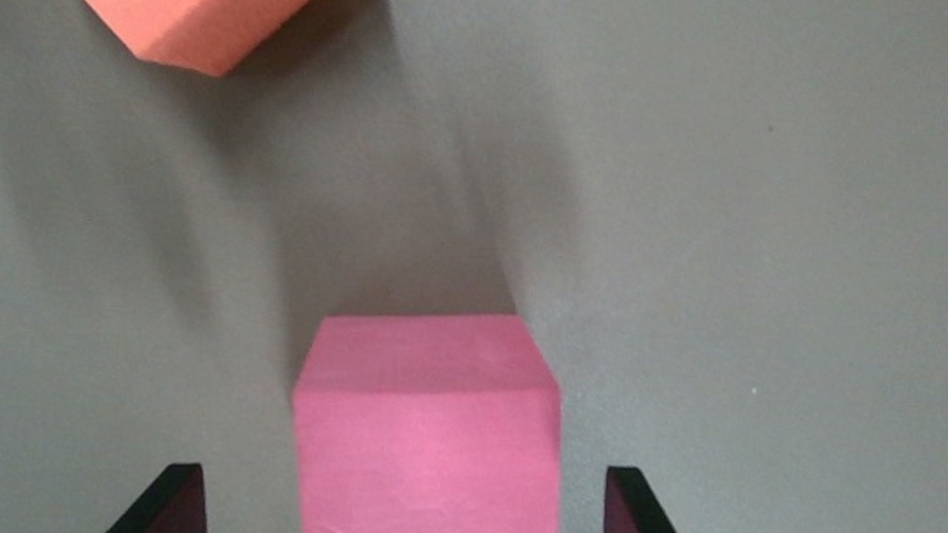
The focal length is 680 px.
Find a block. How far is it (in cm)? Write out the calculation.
Position in the image: (428, 416)
Opposite edges: (301, 473), (560, 469)
Span in pixels = √((560 − 301)² + (473 − 469)²) = 259 px
True span ≈ 5.8 cm
Distance = focal length × true span ÷ span in pixels = 680 × 5.8 ÷ 259 = 15.2 cm
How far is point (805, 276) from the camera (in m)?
0.211
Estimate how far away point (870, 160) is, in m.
0.205
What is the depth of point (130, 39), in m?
0.132
